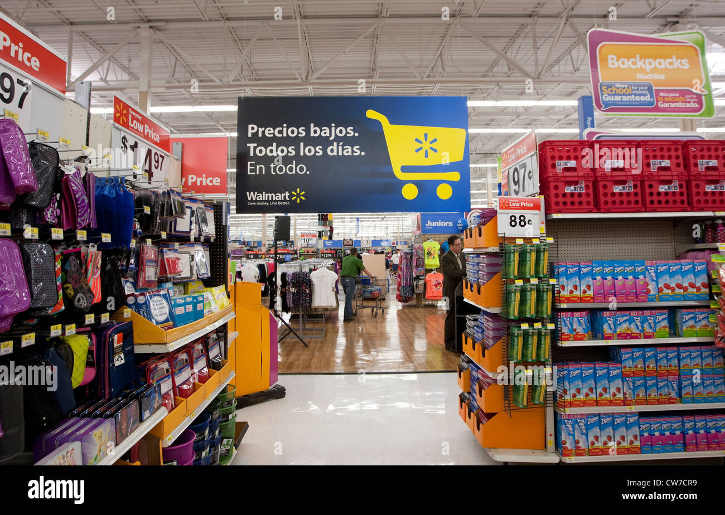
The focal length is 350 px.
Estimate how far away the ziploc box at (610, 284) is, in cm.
267.0
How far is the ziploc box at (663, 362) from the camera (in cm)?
266.0
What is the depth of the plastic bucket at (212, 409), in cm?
280.5
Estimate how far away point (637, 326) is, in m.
2.652
